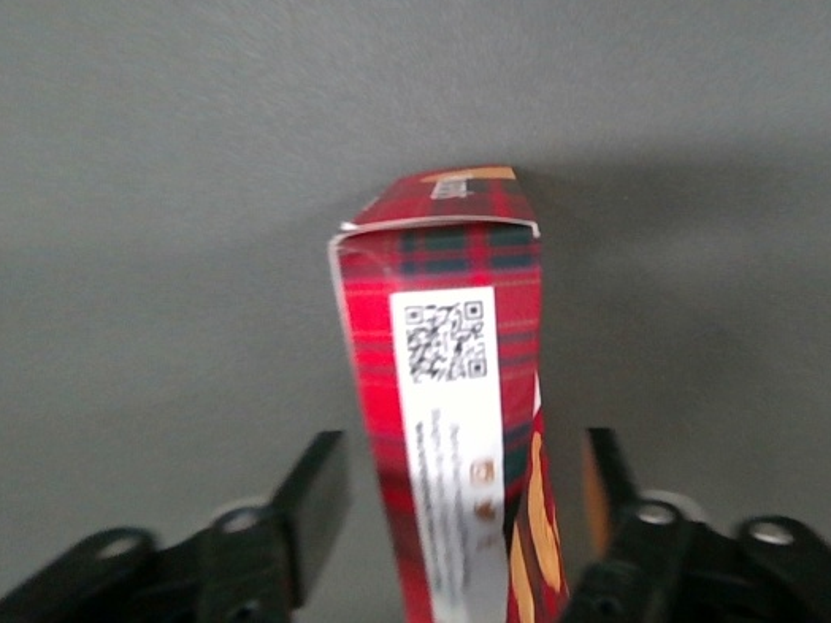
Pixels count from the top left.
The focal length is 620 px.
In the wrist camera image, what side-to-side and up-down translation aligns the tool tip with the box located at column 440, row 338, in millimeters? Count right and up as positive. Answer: [0, 43]
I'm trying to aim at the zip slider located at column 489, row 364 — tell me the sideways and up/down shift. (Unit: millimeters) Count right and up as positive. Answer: not visible
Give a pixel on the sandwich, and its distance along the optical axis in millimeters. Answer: no sandwich visible
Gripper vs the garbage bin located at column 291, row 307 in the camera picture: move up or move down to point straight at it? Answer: garbage bin not visible
